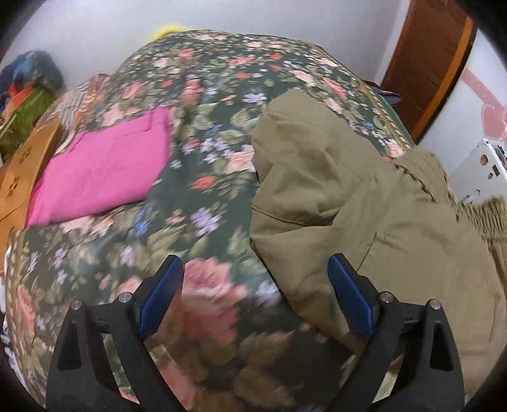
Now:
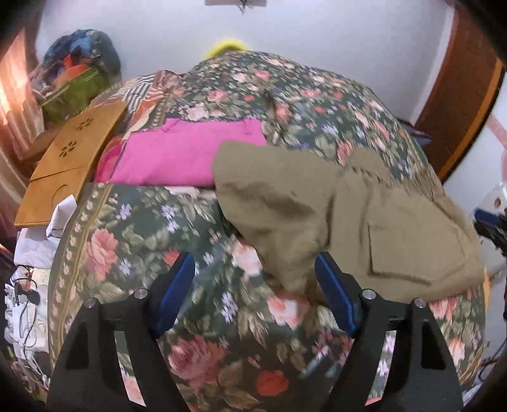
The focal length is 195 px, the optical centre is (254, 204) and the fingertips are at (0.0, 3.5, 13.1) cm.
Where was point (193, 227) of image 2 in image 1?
[78, 273]
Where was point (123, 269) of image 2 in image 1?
[40, 325]
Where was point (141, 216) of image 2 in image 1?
[41, 267]
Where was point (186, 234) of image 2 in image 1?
[75, 283]
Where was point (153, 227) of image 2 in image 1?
[50, 278]
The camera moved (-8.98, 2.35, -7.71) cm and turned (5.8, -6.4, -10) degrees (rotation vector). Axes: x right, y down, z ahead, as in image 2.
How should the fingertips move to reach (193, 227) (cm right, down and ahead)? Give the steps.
Same point in image 1: (78, 273)
Lens distortion: too large to triangulate
Depth by eye ~ 20.2 cm
Right of the camera ~ -6.6 cm
Down from the camera ~ 2.5 cm
From the fingertips = (right, down, depth) - fingertips = (-6.6, 2.5, 20.2) - (0.0, 3.5, 13.1) = (-6.6, -1.0, 7.1) cm
Is that point where the fingertips would close? no
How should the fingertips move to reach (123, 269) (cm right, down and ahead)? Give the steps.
Same point in image 1: (40, 325)
Lens distortion: too large to triangulate
Depth by eye ~ 15.4 cm
Right of the camera ~ -13.2 cm
Down from the camera ~ 6.5 cm
From the fingertips = (right, down, depth) - fingertips = (-13.2, 6.5, 15.4) - (0.0, 3.5, 13.1) = (-13.2, 3.0, 2.3) cm
Is that point where the fingertips would close? no
